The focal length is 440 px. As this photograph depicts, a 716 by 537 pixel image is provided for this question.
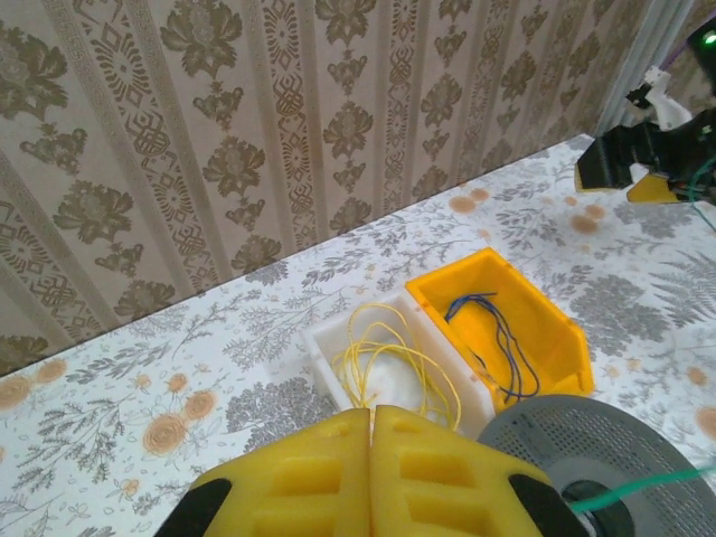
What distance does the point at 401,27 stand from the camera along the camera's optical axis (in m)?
0.465

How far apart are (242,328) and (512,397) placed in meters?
0.313

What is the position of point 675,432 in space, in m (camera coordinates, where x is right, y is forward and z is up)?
(0.318, 0.437, -0.166)

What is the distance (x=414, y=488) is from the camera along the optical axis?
61 mm

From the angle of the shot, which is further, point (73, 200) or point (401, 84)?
point (401, 84)

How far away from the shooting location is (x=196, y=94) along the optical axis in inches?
15.58

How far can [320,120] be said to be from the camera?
486 millimetres

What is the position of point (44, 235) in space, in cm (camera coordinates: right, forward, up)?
(-29.5, 40.1, 3.1)

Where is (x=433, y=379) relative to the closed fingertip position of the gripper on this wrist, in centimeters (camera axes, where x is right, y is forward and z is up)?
(7.1, 34.6, -7.7)

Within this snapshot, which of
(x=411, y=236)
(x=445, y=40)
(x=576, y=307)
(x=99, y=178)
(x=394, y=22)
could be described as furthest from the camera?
(x=411, y=236)

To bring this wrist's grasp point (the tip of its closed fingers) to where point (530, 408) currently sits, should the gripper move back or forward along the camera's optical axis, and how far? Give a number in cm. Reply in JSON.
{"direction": "forward", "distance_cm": 28.9}

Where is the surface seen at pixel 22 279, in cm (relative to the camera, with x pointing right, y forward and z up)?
(-32.8, 41.7, -1.0)

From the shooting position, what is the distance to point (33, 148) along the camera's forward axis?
35.2 cm

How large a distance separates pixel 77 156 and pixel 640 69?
0.842 metres

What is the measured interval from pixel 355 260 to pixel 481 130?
0.279 metres

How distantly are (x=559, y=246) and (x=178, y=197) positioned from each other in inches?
19.70

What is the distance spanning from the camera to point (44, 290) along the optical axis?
17.15 inches

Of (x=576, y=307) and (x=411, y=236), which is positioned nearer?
(x=576, y=307)

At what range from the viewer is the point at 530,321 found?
0.472 metres

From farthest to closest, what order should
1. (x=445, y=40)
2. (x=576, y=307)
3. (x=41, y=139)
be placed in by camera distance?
(x=576, y=307) > (x=445, y=40) > (x=41, y=139)

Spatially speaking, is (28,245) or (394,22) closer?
(28,245)

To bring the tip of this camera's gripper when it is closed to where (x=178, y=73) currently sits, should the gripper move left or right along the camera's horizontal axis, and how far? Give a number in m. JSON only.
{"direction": "left", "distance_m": 0.161}

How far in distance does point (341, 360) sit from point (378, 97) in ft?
0.998

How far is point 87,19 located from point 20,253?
22.0 cm

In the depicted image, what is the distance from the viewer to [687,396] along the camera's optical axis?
1.522ft

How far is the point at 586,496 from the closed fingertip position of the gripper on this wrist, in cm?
34.7

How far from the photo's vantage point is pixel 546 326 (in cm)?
45.2
